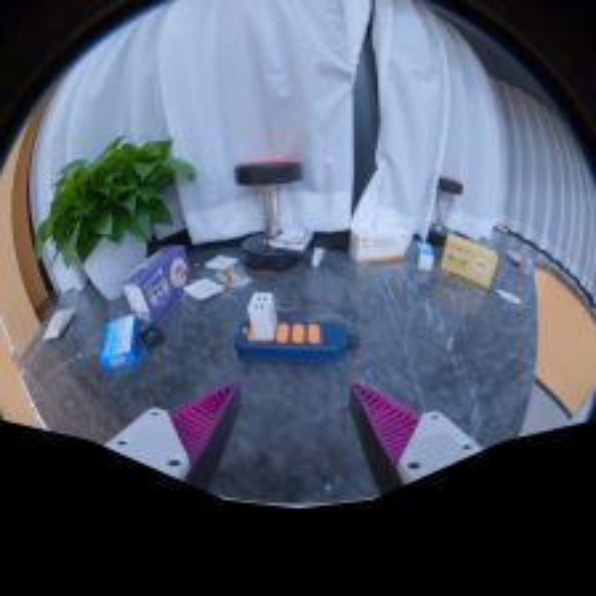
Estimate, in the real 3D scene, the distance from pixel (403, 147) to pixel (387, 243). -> around 29.2 centimetres
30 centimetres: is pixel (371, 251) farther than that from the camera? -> yes
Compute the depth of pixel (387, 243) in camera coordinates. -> around 61.0 centimetres
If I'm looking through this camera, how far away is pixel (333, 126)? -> around 45.6 centimetres
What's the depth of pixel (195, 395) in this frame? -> around 28.5 centimetres
